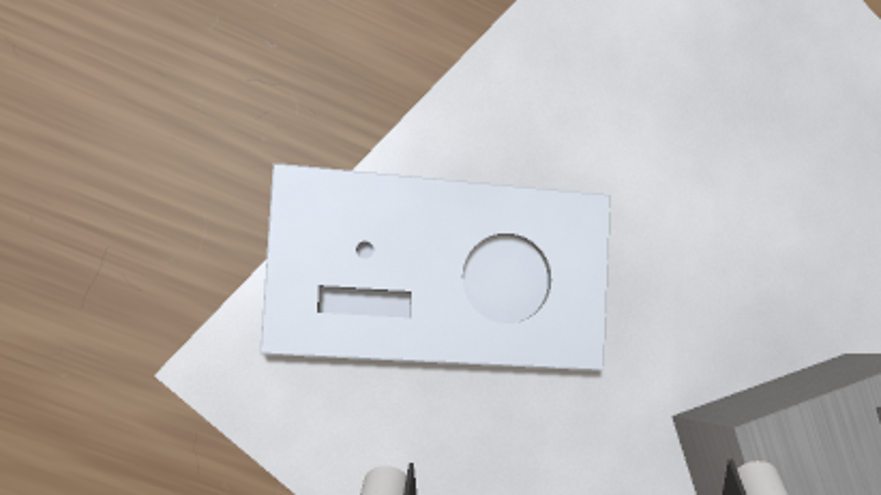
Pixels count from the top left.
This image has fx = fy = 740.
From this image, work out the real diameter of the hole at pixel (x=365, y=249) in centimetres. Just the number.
0.6
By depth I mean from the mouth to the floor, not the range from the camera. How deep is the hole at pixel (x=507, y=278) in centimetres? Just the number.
0.5
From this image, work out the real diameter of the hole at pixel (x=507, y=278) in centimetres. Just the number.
3.1
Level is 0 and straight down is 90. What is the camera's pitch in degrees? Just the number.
80
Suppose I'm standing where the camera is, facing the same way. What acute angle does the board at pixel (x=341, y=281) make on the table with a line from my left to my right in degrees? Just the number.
3
